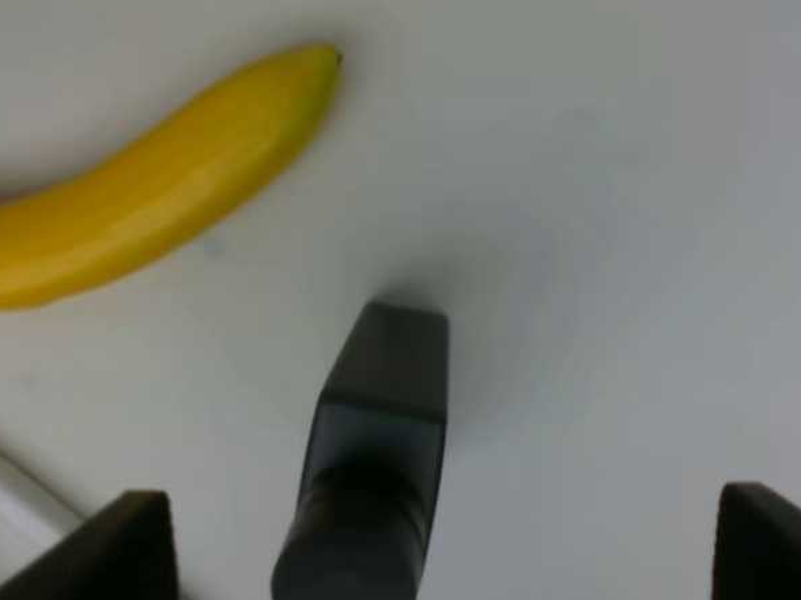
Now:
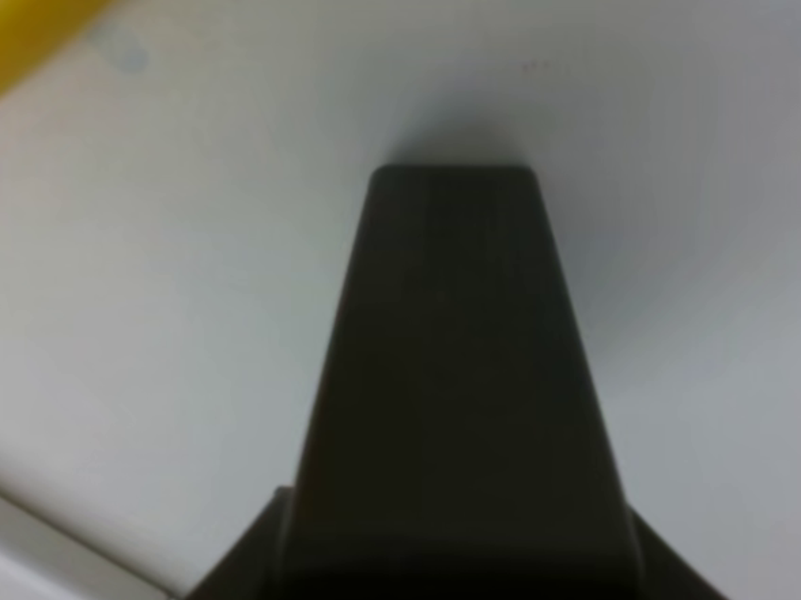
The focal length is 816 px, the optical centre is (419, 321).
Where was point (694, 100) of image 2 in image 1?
[501, 284]
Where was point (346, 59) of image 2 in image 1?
[326, 258]
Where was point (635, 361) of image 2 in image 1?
[482, 430]
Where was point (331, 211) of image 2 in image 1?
[312, 337]
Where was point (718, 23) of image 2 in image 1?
[509, 248]
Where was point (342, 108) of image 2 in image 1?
[322, 282]
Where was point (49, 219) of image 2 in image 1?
[152, 339]
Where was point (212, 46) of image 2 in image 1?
[257, 249]
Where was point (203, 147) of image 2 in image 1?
[245, 300]
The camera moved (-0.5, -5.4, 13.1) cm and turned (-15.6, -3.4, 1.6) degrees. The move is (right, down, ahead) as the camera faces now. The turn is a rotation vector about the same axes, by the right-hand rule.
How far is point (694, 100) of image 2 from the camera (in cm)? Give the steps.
In image 1: (501, 284)
Lens distortion: small
Without the rotation = (501, 284) rotated by (15.6, 3.4, -1.6) degrees = (552, 48)
Shift in x = 552 - 694 = -142 px
Pixels from centre = 552 - 419 = 133 px
Depth = (focal length * move right - pixels from centre * move ahead) / shift = (816 * (-0.5) - 133 * 13.1) / (-142) = (-408 - 1742.3) / (-142) = -2150.3 / (-142) = 15.1 cm
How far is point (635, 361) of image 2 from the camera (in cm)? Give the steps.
In image 1: (482, 430)
Lens distortion: small
Without the rotation = (482, 430) rotated by (15.6, 3.4, -1.6) degrees = (531, 204)
Shift in y = 204 - 361 = -157 px
Pixels from centre = 204 - 321 = -117 px
Depth = (focal length * move down - pixels from centre * move ahead) / shift = (816 * (-5.4) - (-117) * 13.1) / (-157) = (-4406.4 - (-1532.7)) / (-157) = -2873.7 / (-157) = 18.3 cm
